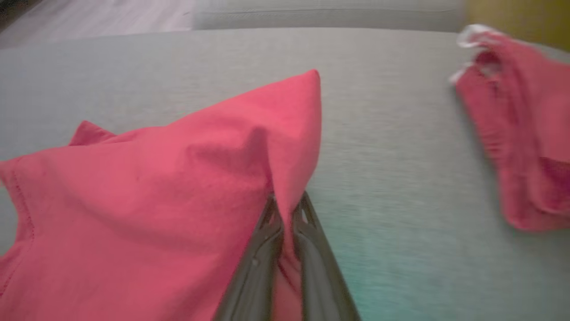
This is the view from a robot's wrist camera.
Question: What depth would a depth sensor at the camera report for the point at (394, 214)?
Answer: 5.6 inches

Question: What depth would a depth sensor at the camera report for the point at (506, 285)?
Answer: 4.7 inches

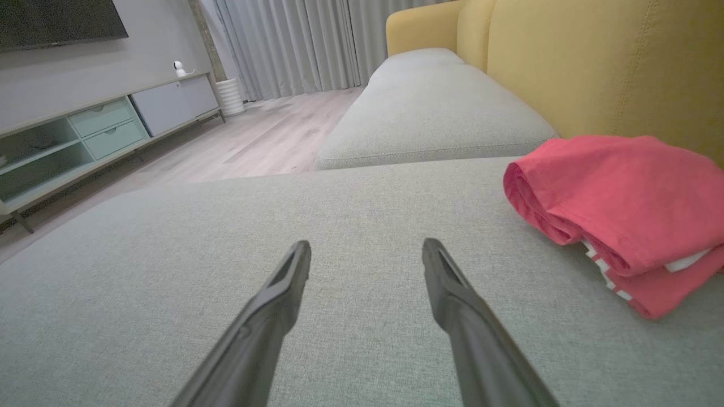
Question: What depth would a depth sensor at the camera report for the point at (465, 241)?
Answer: 10.1 inches

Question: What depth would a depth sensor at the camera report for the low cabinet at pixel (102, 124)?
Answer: 69.1 inches

